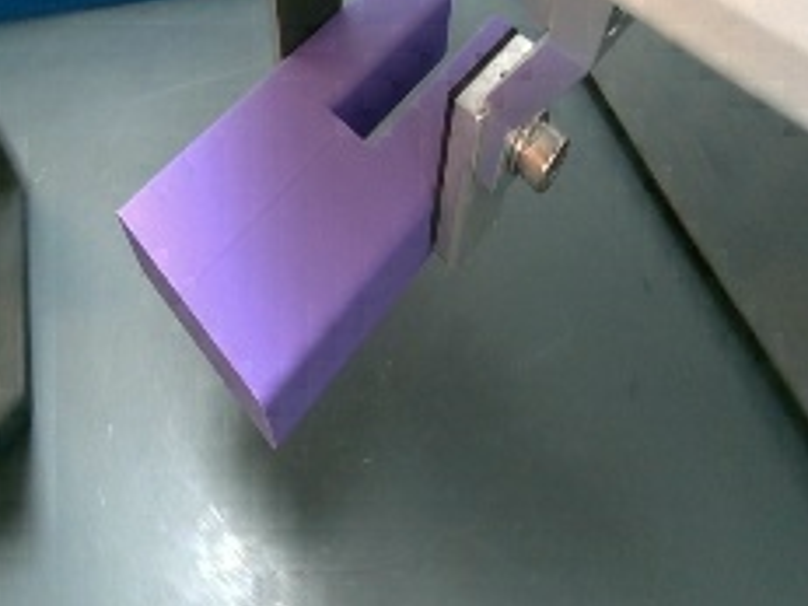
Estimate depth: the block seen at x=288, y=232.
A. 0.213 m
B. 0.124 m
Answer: B
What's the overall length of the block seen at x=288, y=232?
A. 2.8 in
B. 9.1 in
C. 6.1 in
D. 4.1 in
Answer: D
